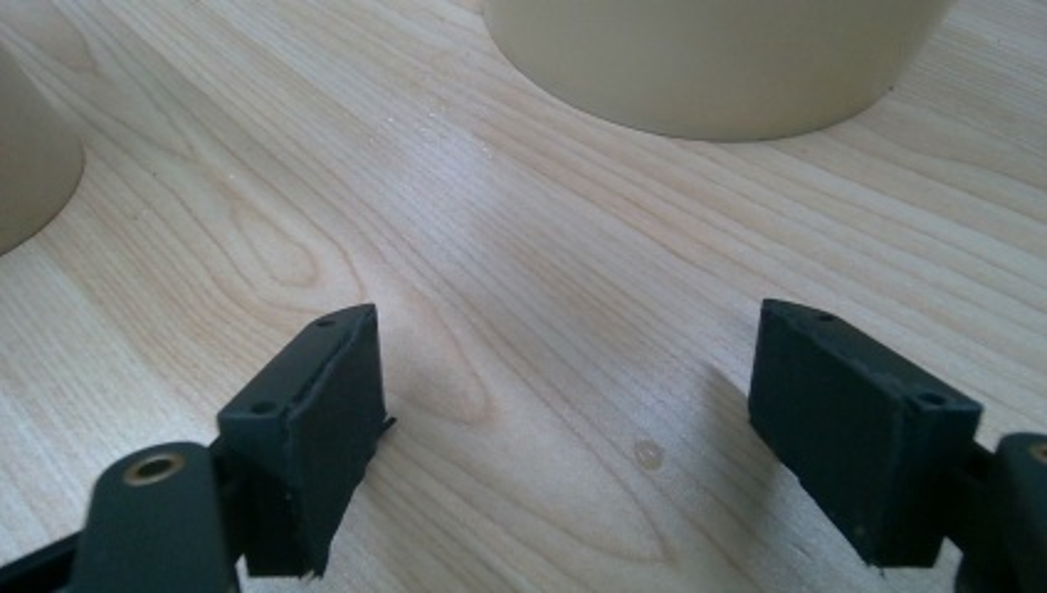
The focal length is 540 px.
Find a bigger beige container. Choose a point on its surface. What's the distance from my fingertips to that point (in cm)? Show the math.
Where the fingertips would meet: pixel (565, 327), depth ≈ 11.2 cm
Bigger beige container: pixel (692, 67), depth ≈ 12.3 cm
Forward = object depth − fingertip depth = 12.3 − 11.2 = 1.1 cm
Right of the fingertips ≈ 3.0 cm
Down from the fingertips ≈ -5.9 cm
Distance = √(forward² + right² + down²) = √(1.1² + 3.0² + (-5.9)²) = 6.7 cm
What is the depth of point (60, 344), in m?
0.111
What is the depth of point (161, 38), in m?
0.162
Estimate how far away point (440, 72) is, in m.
0.154
